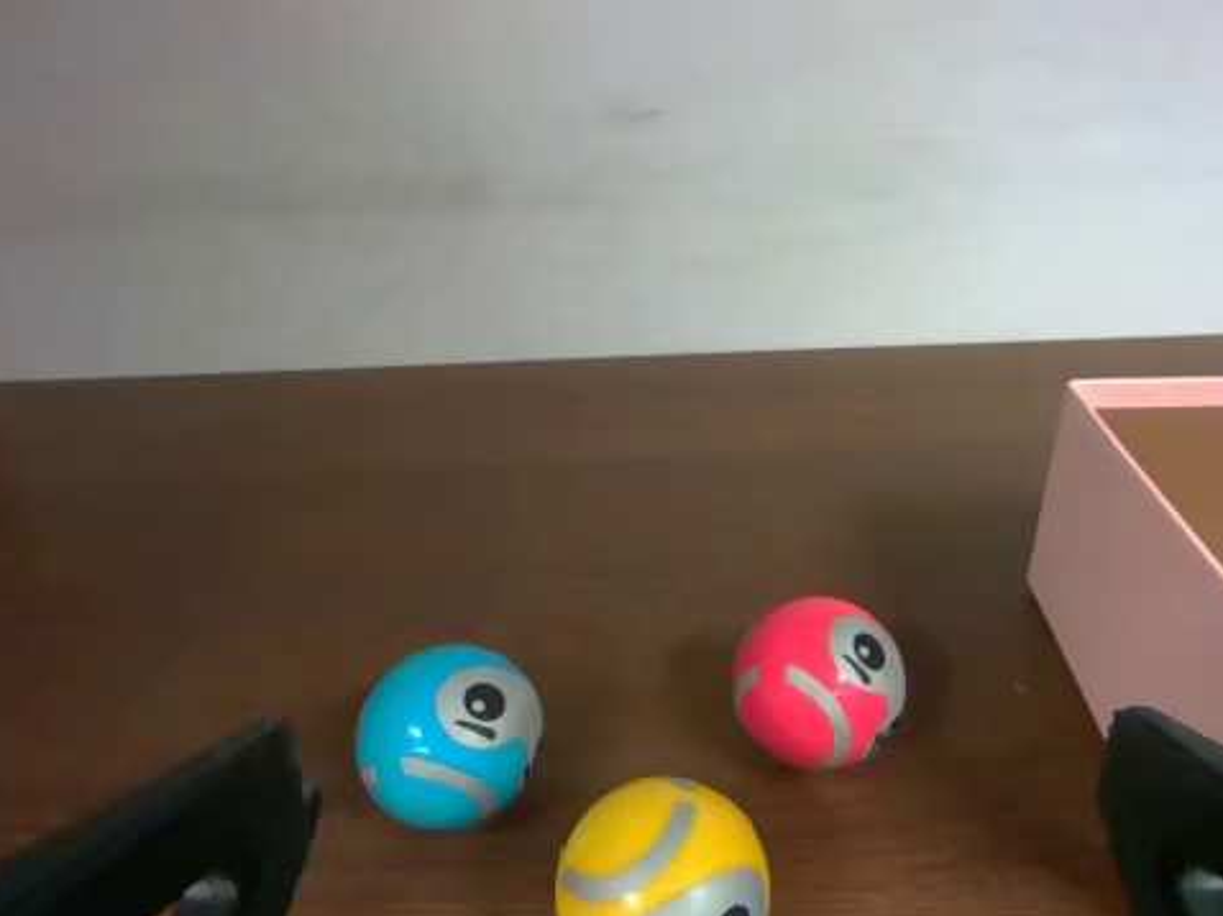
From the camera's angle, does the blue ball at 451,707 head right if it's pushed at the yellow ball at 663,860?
Yes
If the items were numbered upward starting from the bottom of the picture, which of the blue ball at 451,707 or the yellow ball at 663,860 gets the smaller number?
The yellow ball
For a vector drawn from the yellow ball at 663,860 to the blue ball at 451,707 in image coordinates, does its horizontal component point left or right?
Left
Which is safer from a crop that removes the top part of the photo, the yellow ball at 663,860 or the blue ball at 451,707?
The yellow ball
